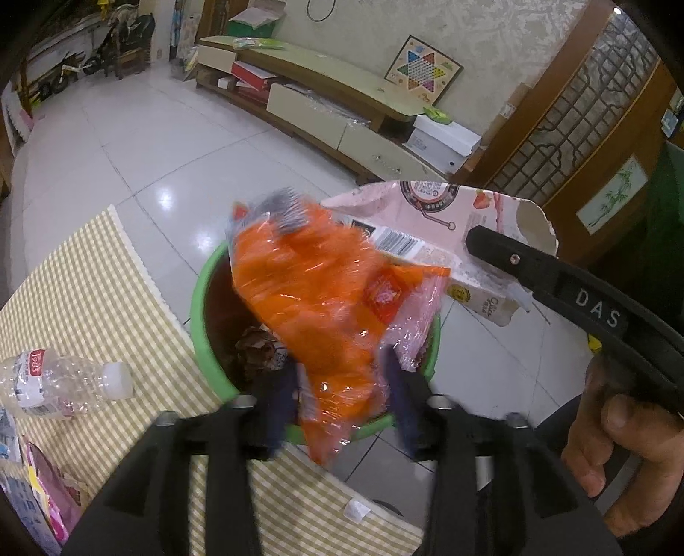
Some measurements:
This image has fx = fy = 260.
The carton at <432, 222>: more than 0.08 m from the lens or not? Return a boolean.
True

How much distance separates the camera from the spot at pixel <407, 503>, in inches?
21.1

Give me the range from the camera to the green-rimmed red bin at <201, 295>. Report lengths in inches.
7.6

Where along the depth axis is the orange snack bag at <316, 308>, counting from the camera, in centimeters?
9.5

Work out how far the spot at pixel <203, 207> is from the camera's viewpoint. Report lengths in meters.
0.788

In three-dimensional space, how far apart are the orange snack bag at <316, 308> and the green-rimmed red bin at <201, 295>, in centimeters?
14.4

